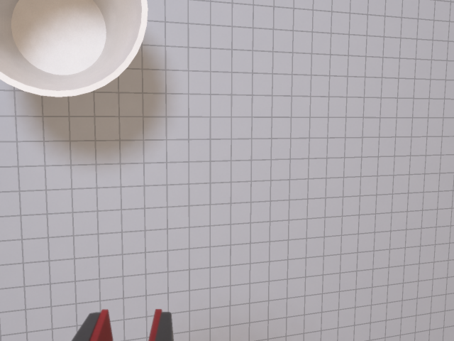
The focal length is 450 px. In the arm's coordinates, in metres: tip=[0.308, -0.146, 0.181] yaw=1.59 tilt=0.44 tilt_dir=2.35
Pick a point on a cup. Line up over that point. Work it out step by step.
Cup: pixel (68, 43)
Where the gripper would land: (99, 191)
Error right in the picture ~ -0.015 m
Error up in the picture ~ 0.097 m
Picture right, in the arm's axes = (cos(yaw), sin(yaw)) = (cos(1.59), sin(1.59)) = (-0.019, 1.000)
Picture up, in the arm's axes = (-sin(yaw), cos(yaw)) = (-1.000, -0.019)
Move = error right * picture right + error up * picture up = -0.015 * (-0.019, 1.000) + 0.097 * (-1.000, -0.019) = (-0.097, -0.017) m
New position = tip + move = (0.308, -0.146) + (-0.097, -0.017) = (0.211, -0.163) m
Distance to move = sqrt((-0.097)**2 + (-0.017)**2) = 0.098 m
Lined up before moving (within 0.02 m)? 0.098 >= 0.02, so no
